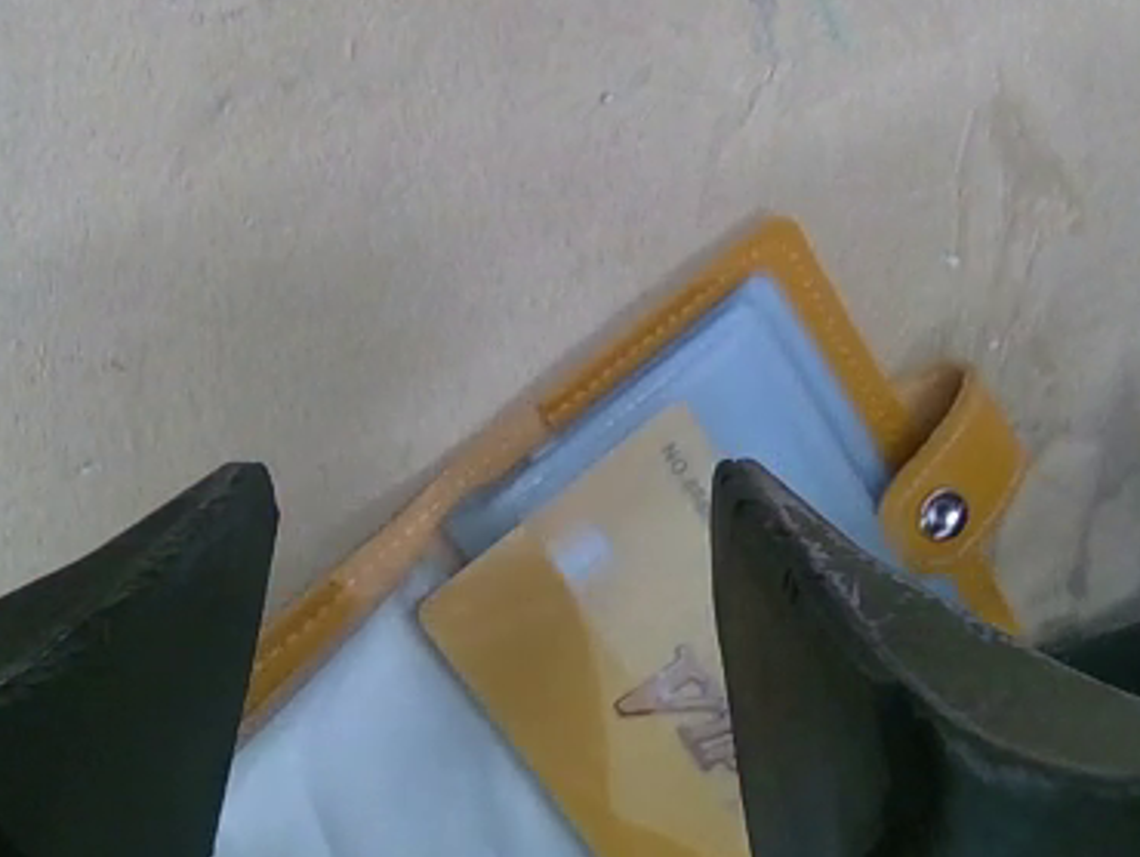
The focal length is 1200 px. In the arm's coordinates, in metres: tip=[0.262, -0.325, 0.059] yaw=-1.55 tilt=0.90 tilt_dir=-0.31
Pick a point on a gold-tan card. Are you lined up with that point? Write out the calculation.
Gold-tan card: pixel (577, 630)
Spot straight below the gripper: (389, 444)
Error right in the picture ≈ 0.027 m
Error up in the picture ≈ -0.030 m
Picture right, in the arm's axes = (cos(yaw), sin(yaw)) = (cos(-1.55), sin(-1.55)) = (0.021, -1.000)
Picture up, in the arm's axes = (-sin(yaw), cos(yaw)) = (1.000, 0.021)
Move = error right · picture right + error up · picture up = 0.027 · (0.021, -1.000) + (-0.030) · (1.000, 0.021) = (-0.029, -0.028) m
Goal = tip + move = (0.262, -0.325) + (-0.029, -0.028) = (0.233, -0.353) m
Length of the move = √((-0.029)² + (-0.028)²) = 0.040 m
Lined up (within 0.02 m)? 0.040 ≥ 0.02, so no
